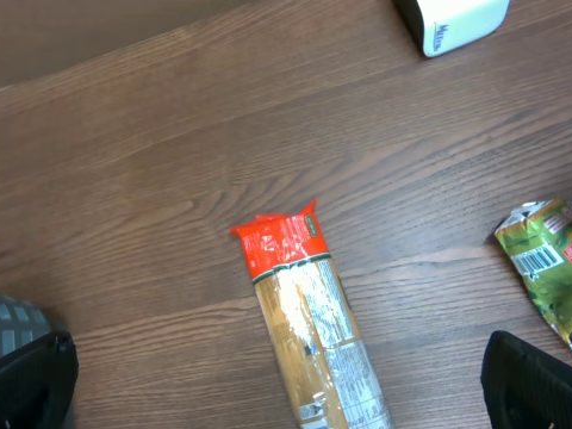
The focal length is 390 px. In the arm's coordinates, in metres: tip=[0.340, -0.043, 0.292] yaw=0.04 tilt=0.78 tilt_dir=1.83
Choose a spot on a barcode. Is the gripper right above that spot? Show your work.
Barcode: at (538, 260)
Where the gripper would land: (335, 341)
Offset right in the image: about 0.169 m
Offset up in the image: about 0.063 m
Image right, in the arm's axes = (cos(yaw), sin(yaw)) = (cos(0.04), sin(0.04)) = (0.999, 0.040)
Image up, in the arm's axes = (-sin(yaw), cos(yaw)) = (-0.040, 0.999)
Move = offset right * image right + offset up * image up = 0.169 * (0.999, 0.040) + 0.063 * (-0.040, 0.999) = (0.166, 0.070) m
New position = tip + move = (0.340, -0.043) + (0.166, 0.070) = (0.506, 0.027) m
Distance to move = sqrt(0.166^2 + 0.070^2) = 0.180 m
Lined up (within 0.02 m)? 0.180 >= 0.02, so no
